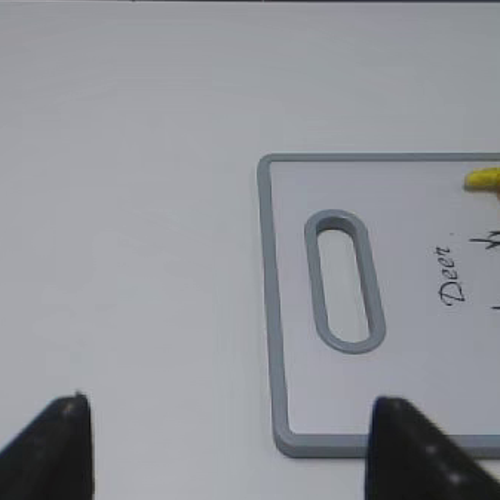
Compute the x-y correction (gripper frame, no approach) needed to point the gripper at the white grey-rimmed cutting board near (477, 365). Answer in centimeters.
14.1 to the right, 12.5 down
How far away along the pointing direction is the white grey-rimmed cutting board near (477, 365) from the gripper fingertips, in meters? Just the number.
0.259
